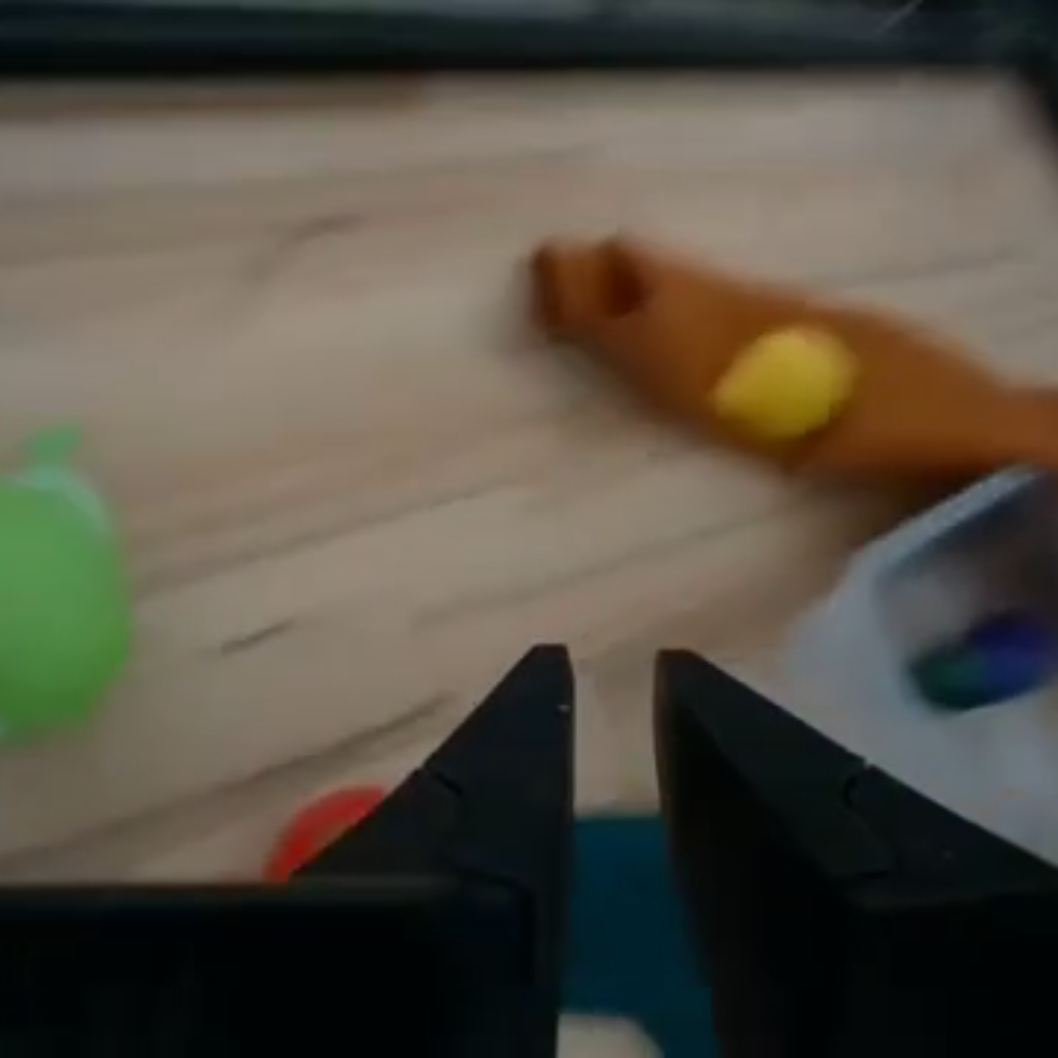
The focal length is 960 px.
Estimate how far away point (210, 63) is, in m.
0.345
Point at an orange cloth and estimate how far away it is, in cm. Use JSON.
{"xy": [938, 424], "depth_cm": 39.5}
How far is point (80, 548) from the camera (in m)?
0.237
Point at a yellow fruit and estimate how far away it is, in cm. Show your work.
Pixel: (789, 383)
Endpoints: (752, 431), (826, 332)
Size in pixels = √((826 - 752)² + (431 - 332)²) = 124 px
Physical size ≈ 5.2 cm
Depth = focal length × physical size / size in pixels = 960 × 5.2 / 124 = 40.3 cm
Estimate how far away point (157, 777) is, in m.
0.262
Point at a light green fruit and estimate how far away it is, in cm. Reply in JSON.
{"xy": [16, 592], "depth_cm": 22.7}
